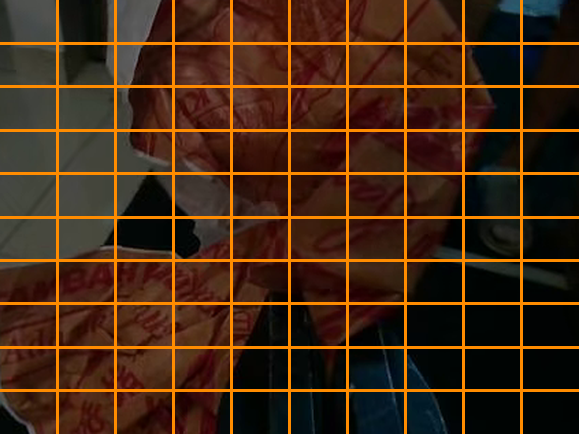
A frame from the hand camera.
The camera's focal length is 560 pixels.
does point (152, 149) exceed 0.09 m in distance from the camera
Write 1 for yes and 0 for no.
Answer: 1
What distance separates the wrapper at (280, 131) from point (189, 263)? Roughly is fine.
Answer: 0.05 m
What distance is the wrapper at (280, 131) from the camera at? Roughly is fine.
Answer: 0.09 m
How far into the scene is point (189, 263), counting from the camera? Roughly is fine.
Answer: 0.13 m
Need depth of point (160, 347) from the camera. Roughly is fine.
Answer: 0.12 m
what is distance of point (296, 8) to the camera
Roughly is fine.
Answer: 0.10 m
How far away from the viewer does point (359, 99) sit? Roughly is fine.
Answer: 0.09 m
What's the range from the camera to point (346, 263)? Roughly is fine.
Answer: 0.08 m
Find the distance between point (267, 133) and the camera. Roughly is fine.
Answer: 0.09 m
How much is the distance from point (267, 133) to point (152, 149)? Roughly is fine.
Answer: 0.04 m
